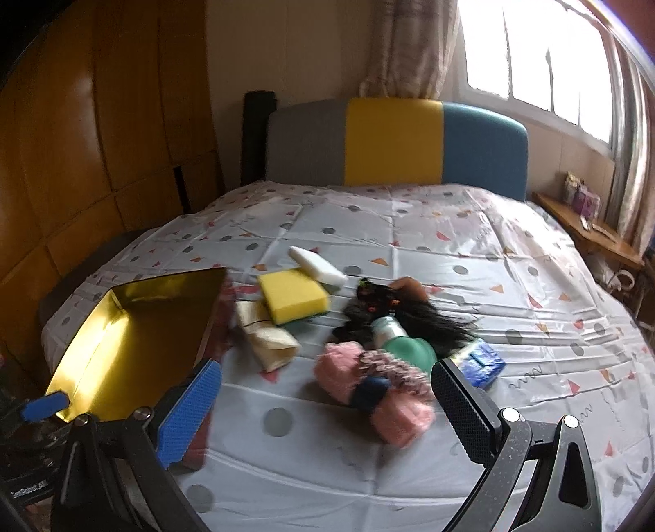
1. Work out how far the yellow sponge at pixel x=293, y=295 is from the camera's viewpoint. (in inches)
12.3
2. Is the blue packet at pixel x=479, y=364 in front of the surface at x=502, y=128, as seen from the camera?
yes
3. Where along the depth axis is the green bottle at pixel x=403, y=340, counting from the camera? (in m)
0.263
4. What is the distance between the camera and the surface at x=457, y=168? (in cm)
78.1
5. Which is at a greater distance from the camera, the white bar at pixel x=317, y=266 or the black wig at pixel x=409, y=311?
white bar
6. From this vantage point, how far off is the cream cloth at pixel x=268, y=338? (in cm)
27.4
